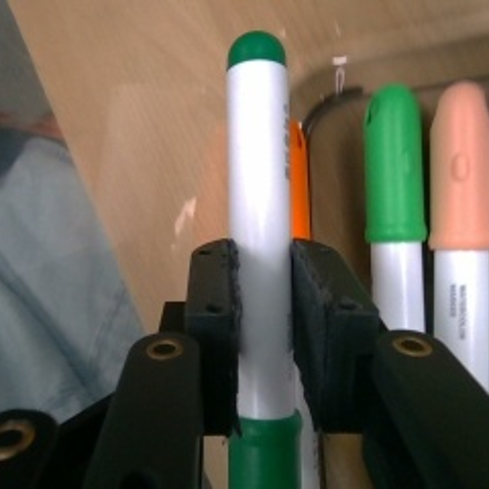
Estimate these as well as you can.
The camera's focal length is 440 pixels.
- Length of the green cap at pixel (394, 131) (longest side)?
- Roughly 5 centimeters at its longest.
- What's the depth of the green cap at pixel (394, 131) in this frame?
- It's about 13 centimeters away.
